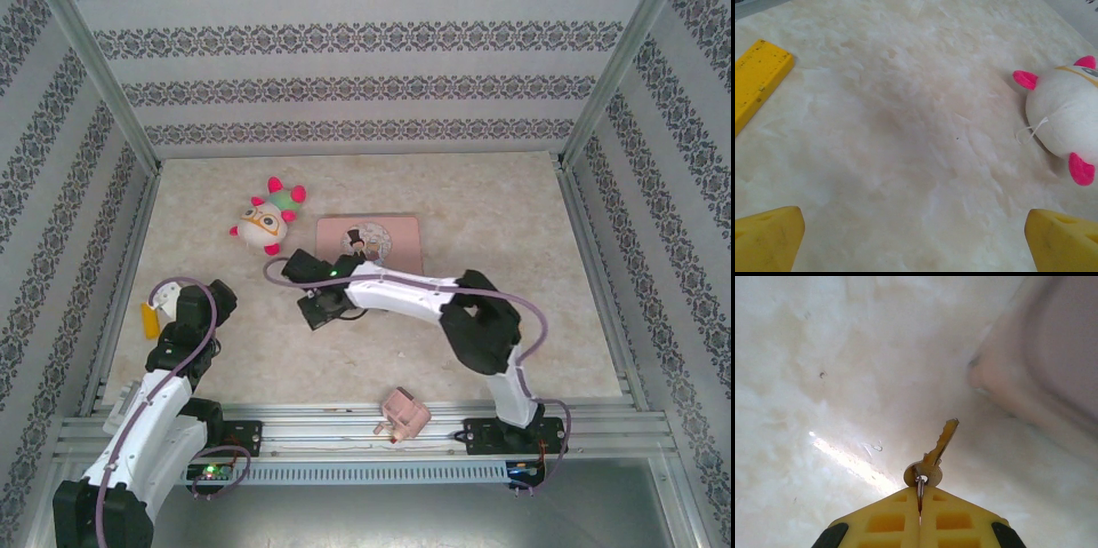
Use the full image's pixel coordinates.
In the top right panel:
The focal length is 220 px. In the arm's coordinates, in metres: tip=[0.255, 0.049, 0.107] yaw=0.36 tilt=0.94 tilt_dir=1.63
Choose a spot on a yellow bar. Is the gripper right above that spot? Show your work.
Yellow bar: at (757, 79)
Where the gripper would land: (867, 228)
Error right in the picture ~ -0.100 m
Error up in the picture ~ 0.106 m
Picture right, in the arm's axes = (cos(yaw), sin(yaw)) = (cos(0.36), sin(0.36)) = (0.936, 0.352)
Picture up, in the arm's axes = (-sin(yaw), cos(yaw)) = (-0.352, 0.936)
Move = error right * picture right + error up * picture up = -0.100 * (0.936, 0.352) + 0.106 * (-0.352, 0.936) = (-0.131, 0.064) m
Goal = tip + move = (0.255, 0.049) + (-0.131, 0.064) = (0.124, 0.113) m
Length of the move = sqrt((-0.131)**2 + 0.064**2) = 0.146 m
Lined up (within 0.02 m)? 0.146 >= 0.02, so no
